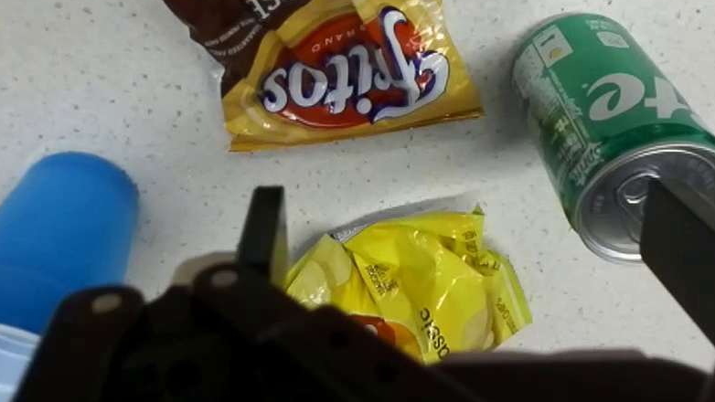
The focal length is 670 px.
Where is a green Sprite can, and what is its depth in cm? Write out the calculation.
Location: (603, 95)
Endpoints: (543, 163), (682, 96)
Size in pixels = sqrt((682 - 543)^2 + (163 - 96)^2) = 154 px
Actual size ≈ 5.3 cm
Depth = focal length * actual size / size in pixels = 670 * 5.3 / 154 = 23.1 cm
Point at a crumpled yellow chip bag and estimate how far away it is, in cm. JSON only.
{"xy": [431, 282], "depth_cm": 34.2}
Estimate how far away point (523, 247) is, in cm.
38.1
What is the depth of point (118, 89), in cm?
31.3
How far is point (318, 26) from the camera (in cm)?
27.5
